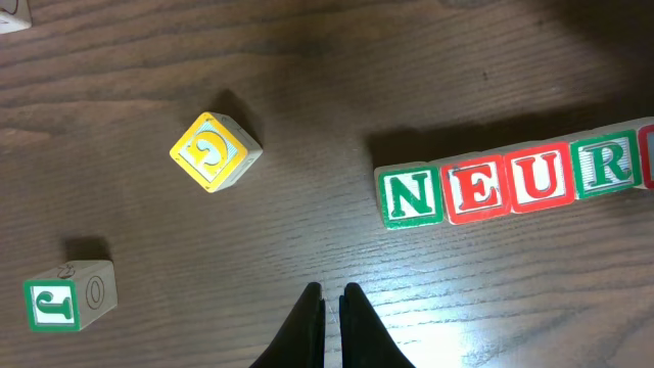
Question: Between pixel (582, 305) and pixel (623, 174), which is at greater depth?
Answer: pixel (582, 305)

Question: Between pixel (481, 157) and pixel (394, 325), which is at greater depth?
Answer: pixel (394, 325)

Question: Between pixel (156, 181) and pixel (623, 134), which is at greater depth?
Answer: pixel (156, 181)

